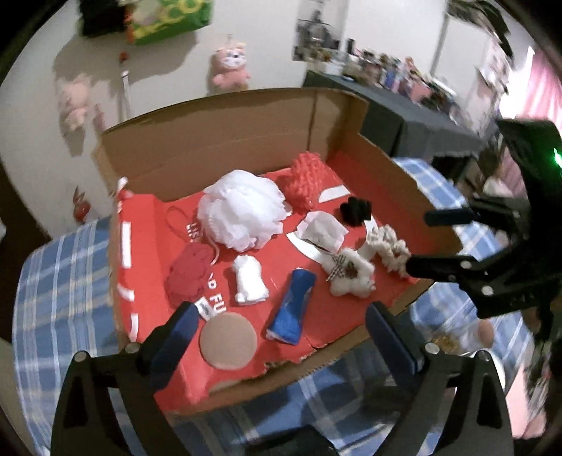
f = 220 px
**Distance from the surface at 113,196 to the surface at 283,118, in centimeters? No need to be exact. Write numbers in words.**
twenty-four centimetres

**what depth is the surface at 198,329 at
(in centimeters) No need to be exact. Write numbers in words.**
eighteen centimetres

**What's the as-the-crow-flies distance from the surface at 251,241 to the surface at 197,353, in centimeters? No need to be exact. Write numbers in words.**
thirteen centimetres

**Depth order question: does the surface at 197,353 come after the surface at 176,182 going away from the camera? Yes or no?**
no

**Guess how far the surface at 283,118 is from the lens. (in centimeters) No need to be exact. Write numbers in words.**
twenty-six centimetres

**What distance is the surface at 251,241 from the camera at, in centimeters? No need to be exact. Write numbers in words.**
twenty-two centimetres

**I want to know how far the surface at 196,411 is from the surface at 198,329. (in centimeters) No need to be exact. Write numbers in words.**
eight centimetres

